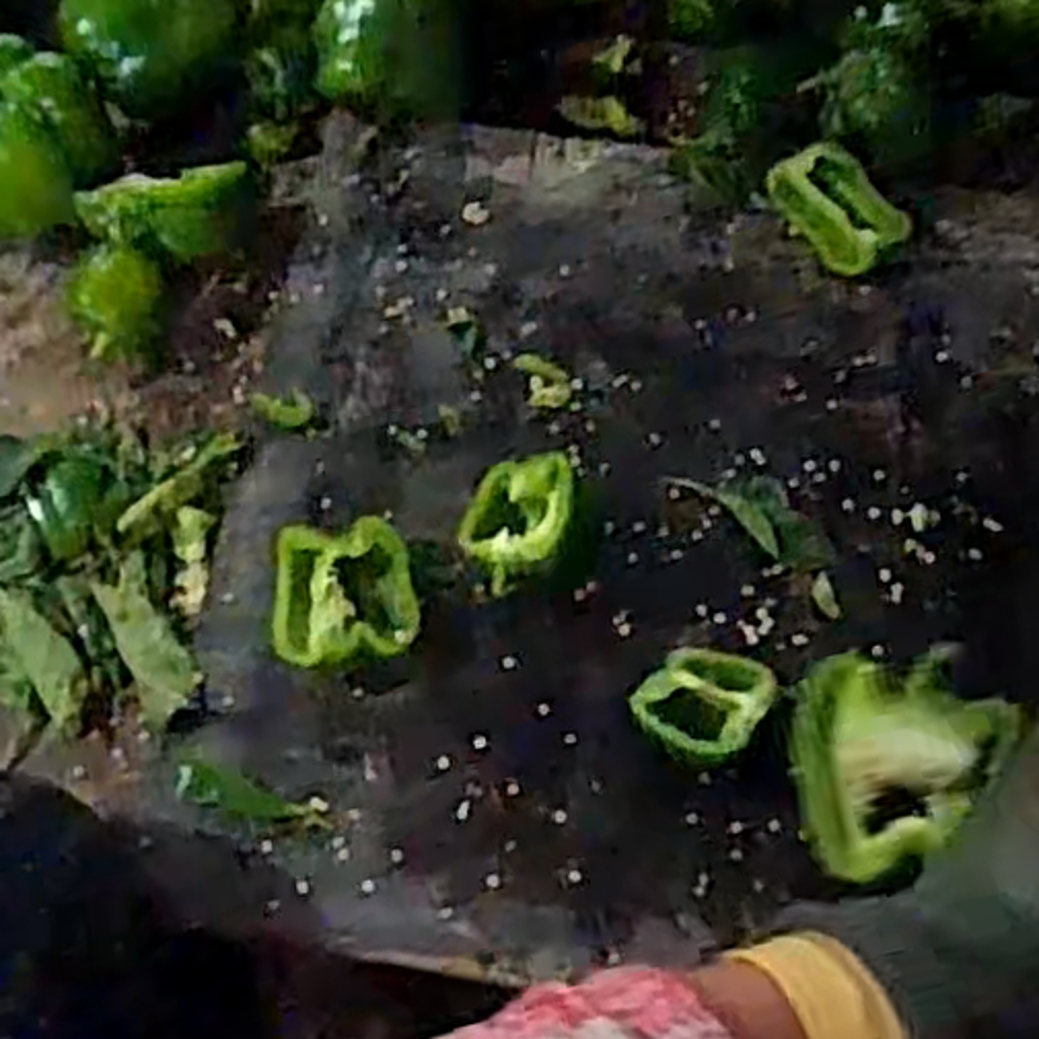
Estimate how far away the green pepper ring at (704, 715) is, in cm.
49.3
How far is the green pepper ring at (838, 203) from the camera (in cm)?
58.5
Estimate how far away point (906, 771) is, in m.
0.448
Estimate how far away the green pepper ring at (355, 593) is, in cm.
52.2
